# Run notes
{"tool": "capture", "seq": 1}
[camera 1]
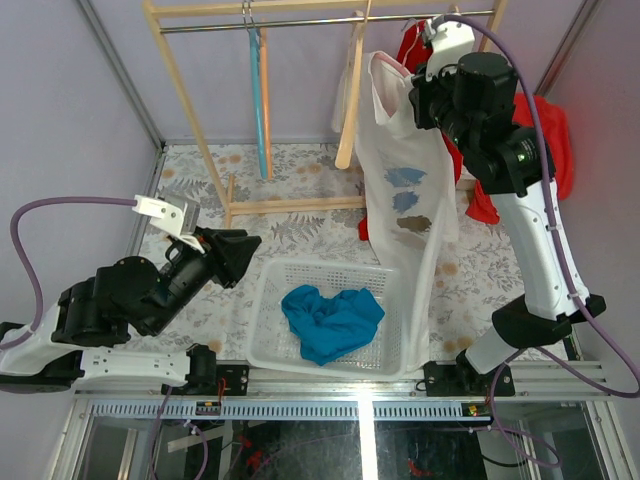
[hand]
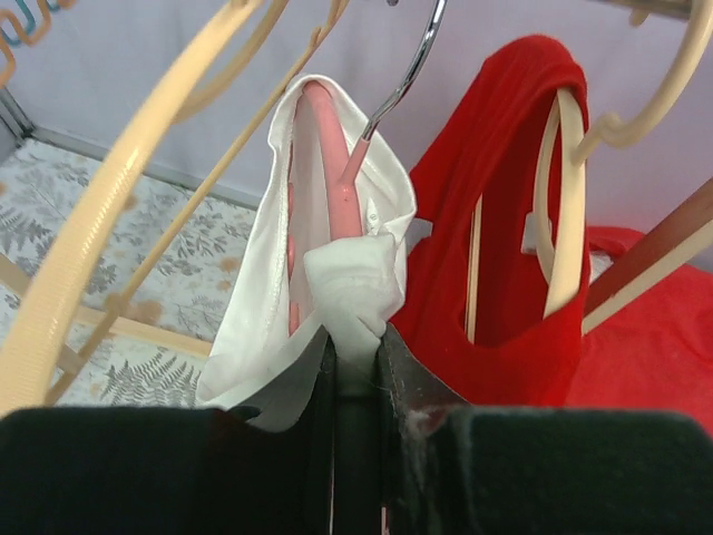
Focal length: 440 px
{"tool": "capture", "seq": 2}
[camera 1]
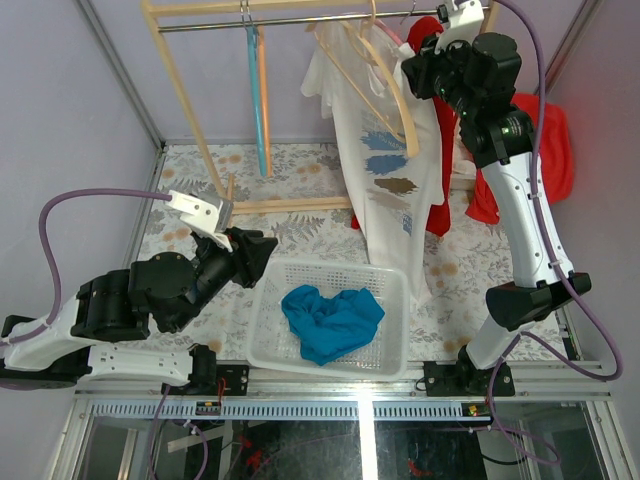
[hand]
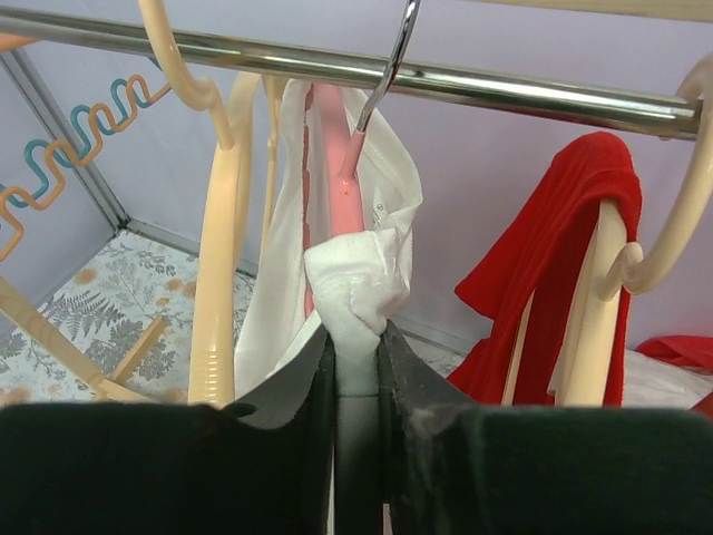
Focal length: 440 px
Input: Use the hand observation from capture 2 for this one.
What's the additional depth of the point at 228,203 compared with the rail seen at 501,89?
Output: ~4.7 centimeters
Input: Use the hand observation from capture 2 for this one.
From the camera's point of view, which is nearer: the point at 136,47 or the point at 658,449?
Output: The point at 658,449
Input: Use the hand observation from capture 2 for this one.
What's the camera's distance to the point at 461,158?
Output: ~46.4 centimeters
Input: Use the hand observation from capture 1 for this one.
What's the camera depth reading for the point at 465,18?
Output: ~43.7 centimeters
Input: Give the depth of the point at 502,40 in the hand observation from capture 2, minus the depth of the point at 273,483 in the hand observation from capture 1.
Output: 30.7 centimeters
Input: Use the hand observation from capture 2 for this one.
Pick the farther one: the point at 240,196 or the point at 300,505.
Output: The point at 240,196
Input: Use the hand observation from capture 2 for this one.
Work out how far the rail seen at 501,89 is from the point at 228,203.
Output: ~9.9 centimeters
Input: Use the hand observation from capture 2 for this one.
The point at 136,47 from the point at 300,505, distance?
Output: ~15.4 centimeters
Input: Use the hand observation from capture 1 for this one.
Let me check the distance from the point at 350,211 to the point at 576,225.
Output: ~11.6 centimeters
